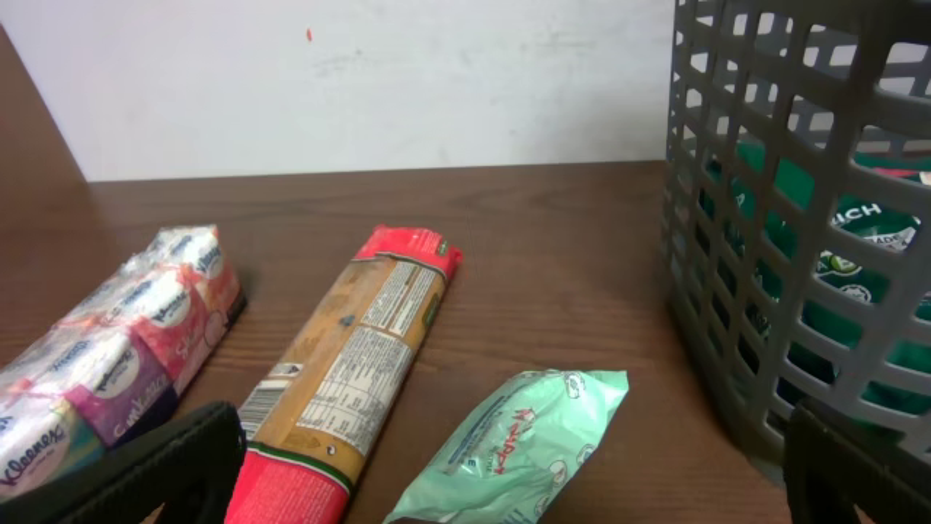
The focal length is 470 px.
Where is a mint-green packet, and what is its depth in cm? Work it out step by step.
Position in the image: (521, 444)
Opposite edges: (468, 417), (558, 491)
Size in pixels = √((558 - 468)² + (491 - 417)²) = 117 px
Real size ≈ 5.6 cm
Depth = focal length × real size / size in pixels = 470 × 5.6 / 117 = 22.5 cm
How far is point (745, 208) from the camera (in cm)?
22.1
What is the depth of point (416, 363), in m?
0.34
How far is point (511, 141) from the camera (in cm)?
59.5
